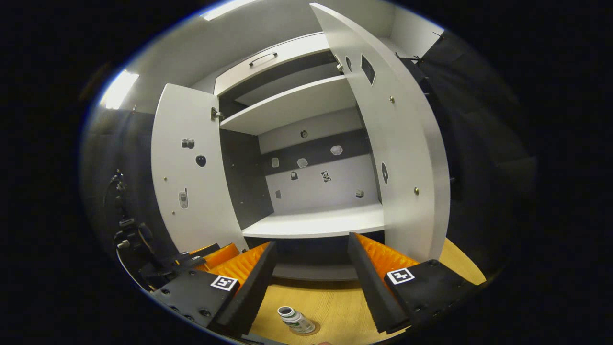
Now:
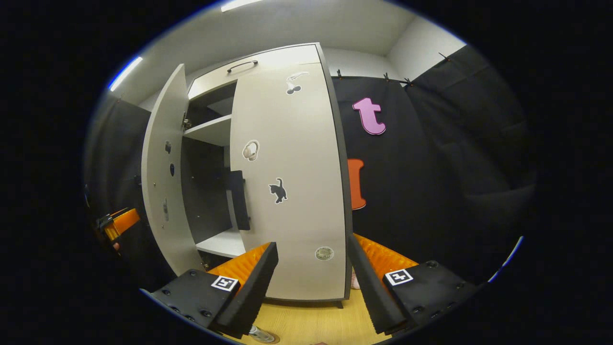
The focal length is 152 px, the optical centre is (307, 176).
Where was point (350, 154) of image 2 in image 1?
hidden
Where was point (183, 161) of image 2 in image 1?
[223, 150]
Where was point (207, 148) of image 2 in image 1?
[246, 136]
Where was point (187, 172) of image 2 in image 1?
[226, 160]
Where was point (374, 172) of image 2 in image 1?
hidden
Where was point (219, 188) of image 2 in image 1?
[259, 174]
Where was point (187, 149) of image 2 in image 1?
[226, 139]
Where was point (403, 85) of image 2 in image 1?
[415, 62]
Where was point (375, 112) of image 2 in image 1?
hidden
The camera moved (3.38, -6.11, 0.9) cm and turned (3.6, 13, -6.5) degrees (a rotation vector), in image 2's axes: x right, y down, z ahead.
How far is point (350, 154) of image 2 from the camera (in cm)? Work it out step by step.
In image 1: hidden, so can't triangulate
Estimated depth ≈ 84.0 cm
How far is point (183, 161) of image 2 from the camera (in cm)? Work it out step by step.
In image 1: (223, 150)
Lens distortion: too large to triangulate
Estimated depth ≈ 40.4 cm
